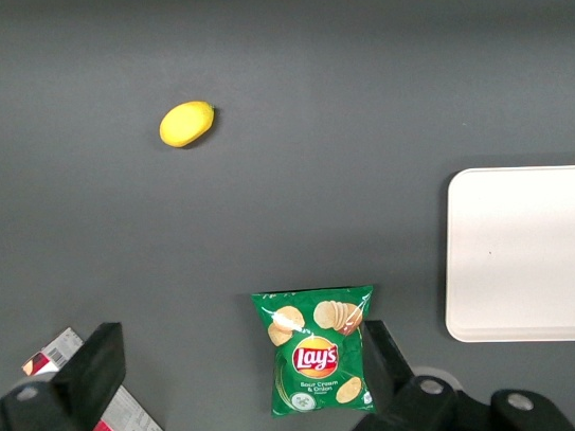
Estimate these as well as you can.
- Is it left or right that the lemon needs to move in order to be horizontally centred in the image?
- Right
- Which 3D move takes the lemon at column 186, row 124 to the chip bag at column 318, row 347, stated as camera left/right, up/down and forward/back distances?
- 18 cm right, 30 cm down, 0 cm back
